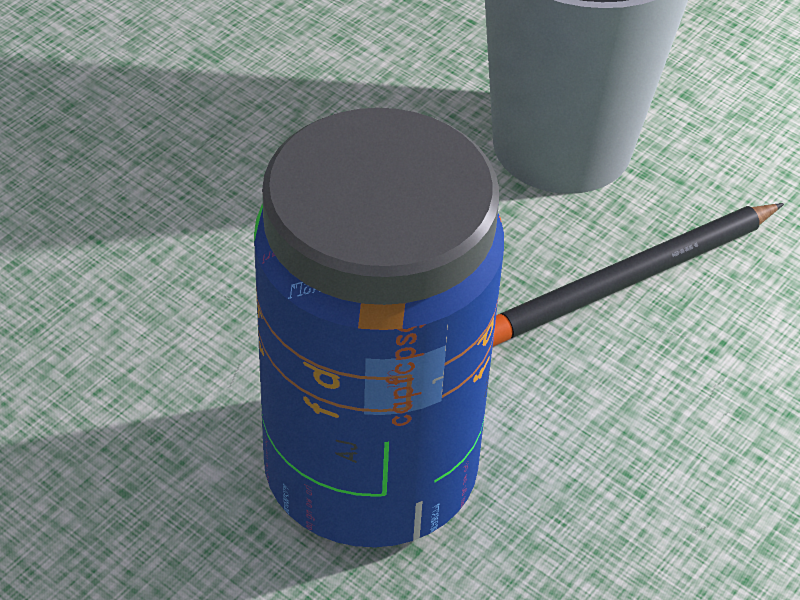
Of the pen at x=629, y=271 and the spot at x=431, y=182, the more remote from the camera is the pen at x=629, y=271.
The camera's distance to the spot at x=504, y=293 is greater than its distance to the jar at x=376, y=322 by 15.9 centimetres.
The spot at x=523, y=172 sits 64.8 centimetres from the camera.
